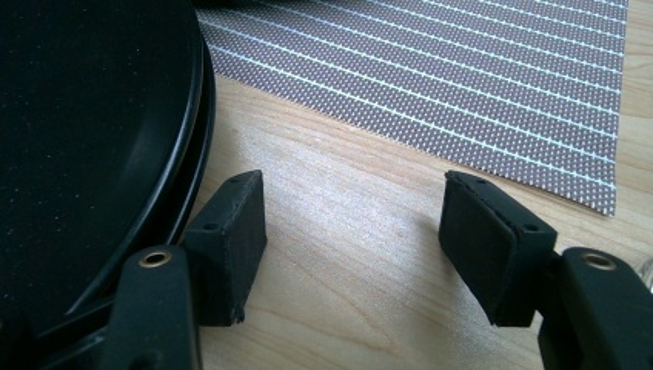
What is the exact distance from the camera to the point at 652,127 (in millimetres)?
129

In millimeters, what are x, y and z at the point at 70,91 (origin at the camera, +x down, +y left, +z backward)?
(-32, 86, -111)

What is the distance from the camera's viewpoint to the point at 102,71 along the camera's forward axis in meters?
0.114

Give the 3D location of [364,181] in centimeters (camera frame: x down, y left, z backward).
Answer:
(-0.2, -1.4, -11.8)

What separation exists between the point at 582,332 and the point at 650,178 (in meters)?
0.104

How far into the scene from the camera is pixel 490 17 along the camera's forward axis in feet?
0.530

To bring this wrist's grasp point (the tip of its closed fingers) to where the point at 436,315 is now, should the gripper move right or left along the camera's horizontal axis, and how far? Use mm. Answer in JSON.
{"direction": "right", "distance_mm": 23}

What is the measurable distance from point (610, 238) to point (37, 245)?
16.8 cm

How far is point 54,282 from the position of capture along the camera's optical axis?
76 mm

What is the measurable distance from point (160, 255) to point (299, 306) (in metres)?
0.046

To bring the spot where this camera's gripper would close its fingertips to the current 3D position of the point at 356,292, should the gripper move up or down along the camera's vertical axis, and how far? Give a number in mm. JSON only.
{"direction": "down", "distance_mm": 23}

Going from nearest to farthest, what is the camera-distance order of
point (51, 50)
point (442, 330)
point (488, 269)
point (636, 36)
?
1. point (488, 269)
2. point (442, 330)
3. point (51, 50)
4. point (636, 36)

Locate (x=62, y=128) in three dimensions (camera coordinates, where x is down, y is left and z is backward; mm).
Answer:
(-18, 82, -104)

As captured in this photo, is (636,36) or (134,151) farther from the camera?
(636,36)

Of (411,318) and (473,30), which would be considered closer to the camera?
(411,318)

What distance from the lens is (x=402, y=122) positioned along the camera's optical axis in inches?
5.11

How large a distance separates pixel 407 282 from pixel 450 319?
0.051ft

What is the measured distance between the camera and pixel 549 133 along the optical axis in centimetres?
12.7

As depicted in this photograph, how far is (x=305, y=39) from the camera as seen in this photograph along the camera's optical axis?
0.153m

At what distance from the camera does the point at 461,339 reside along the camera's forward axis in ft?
0.305

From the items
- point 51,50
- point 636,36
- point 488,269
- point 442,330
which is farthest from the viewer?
point 636,36

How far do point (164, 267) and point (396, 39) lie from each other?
0.139 metres

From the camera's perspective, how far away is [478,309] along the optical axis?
9.7 cm

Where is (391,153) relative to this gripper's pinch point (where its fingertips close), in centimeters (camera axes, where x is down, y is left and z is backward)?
(-2.0, -1.6, -1.1)

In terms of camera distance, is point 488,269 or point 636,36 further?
point 636,36

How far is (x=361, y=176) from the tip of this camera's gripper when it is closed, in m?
0.014

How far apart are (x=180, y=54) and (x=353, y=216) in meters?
0.073
